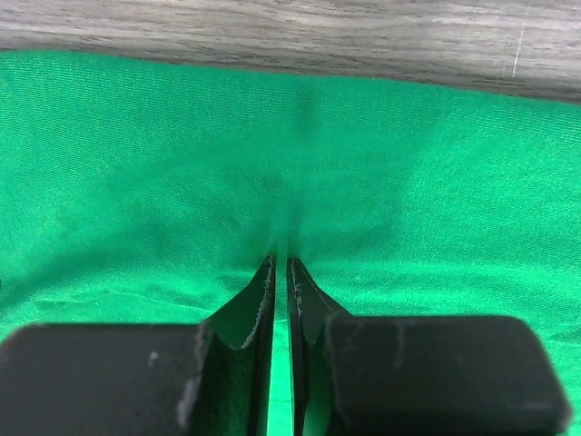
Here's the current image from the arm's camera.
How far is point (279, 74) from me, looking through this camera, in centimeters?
11 centimeters.
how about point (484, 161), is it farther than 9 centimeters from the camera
Yes.
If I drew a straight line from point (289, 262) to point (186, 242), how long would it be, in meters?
0.04 meters.
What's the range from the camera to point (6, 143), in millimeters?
130 millimeters.
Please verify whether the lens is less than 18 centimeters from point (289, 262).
Yes.
